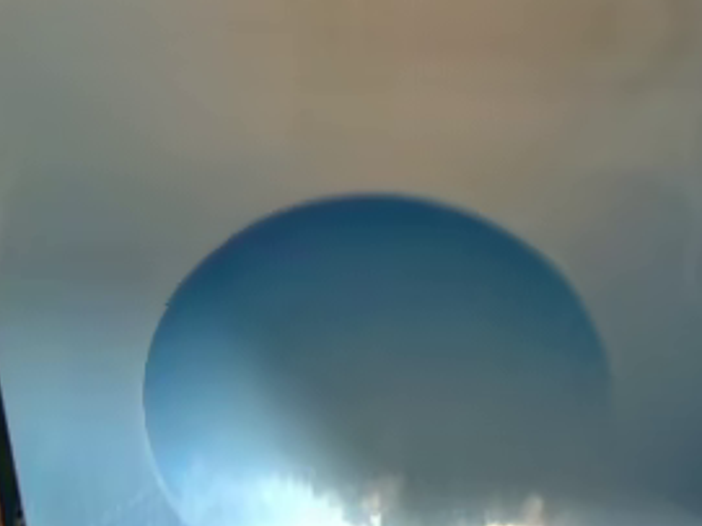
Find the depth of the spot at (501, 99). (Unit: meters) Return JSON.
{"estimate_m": 0.071}
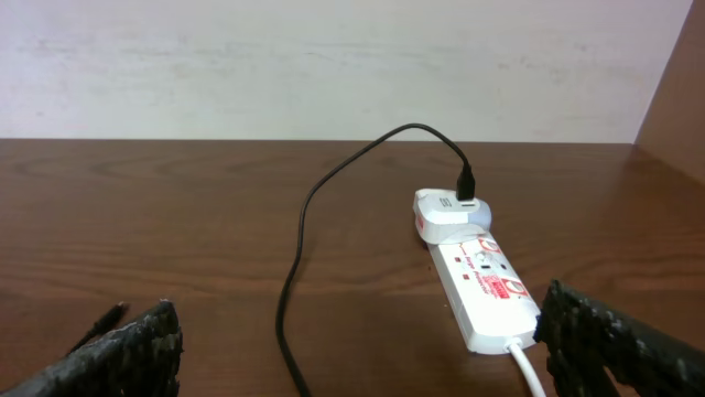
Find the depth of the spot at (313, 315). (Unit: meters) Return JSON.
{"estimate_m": 0.299}
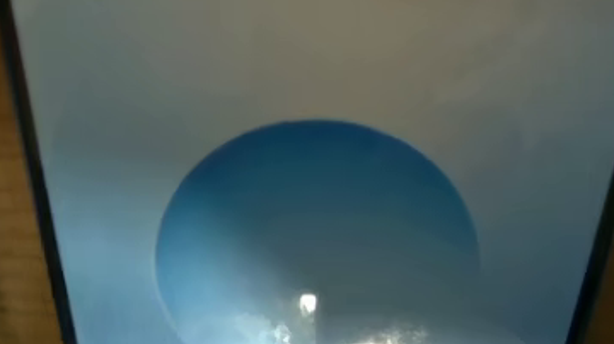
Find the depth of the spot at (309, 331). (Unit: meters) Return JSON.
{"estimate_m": 0.080}
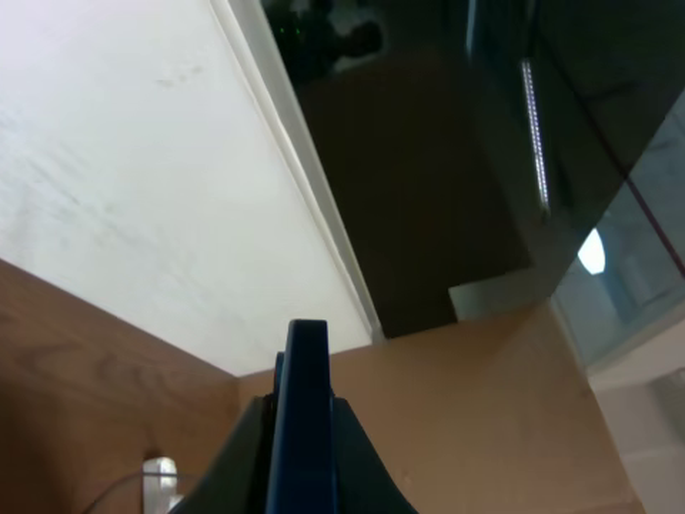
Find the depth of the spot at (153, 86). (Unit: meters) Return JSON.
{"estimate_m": 0.351}
